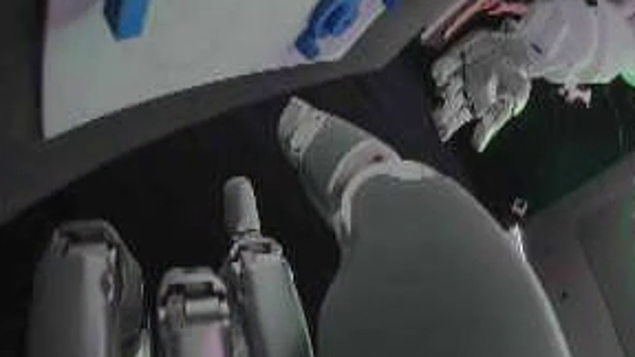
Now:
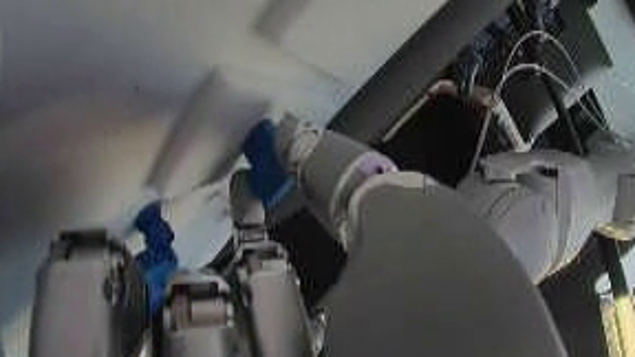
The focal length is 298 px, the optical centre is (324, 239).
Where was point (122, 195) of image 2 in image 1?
out of view
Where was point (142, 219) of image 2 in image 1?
out of view
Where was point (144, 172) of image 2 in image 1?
out of view
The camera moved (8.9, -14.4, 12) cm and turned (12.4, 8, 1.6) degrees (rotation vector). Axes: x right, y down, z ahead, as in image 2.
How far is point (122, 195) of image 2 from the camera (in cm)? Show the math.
Match in image 1: out of view, so can't triangulate
Depth: about 9.5 cm
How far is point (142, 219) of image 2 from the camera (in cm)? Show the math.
Match in image 1: out of view, so can't triangulate
Depth: about 11.9 cm
